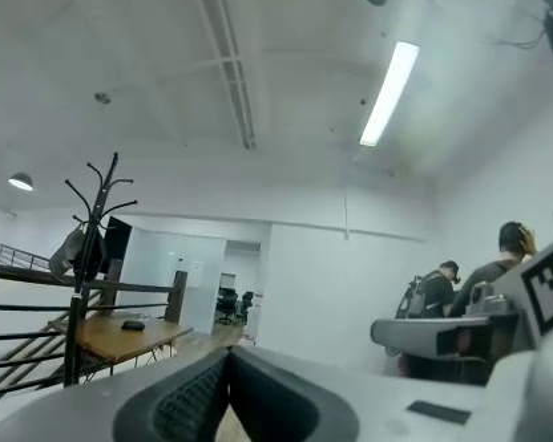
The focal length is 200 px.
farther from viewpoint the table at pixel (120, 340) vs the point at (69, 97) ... point at (69, 97)
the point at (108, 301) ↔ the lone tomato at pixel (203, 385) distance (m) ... Not visible.
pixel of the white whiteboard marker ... No white whiteboard marker visible.
